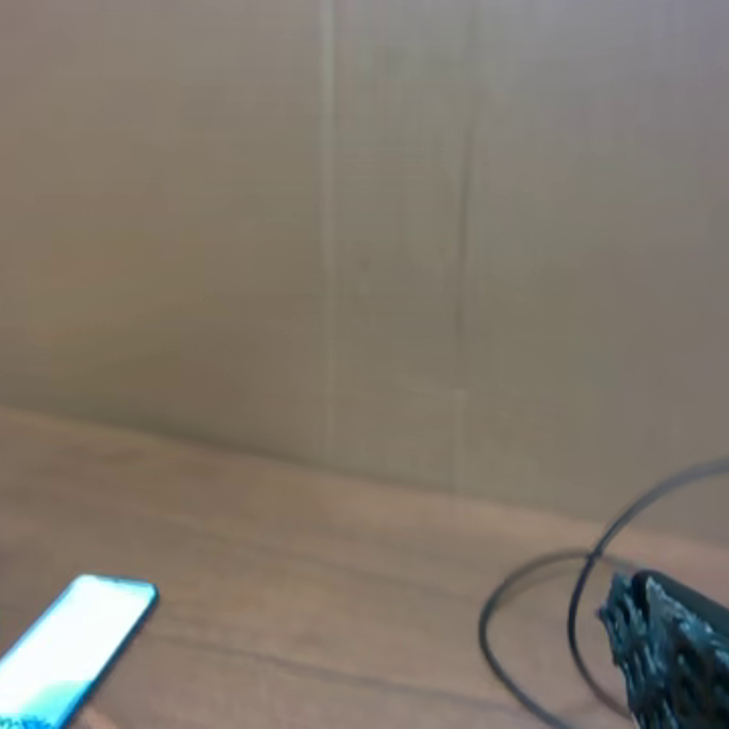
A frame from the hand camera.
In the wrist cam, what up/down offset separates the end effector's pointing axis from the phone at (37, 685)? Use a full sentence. In the gripper's frame, the phone at (37, 685) sits relative to its pointing line, up or down, at 12.2 inches down.
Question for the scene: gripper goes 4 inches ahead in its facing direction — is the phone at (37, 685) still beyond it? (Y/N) Y.
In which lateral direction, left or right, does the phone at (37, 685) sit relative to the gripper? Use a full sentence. The phone at (37, 685) is positioned to the gripper's left.
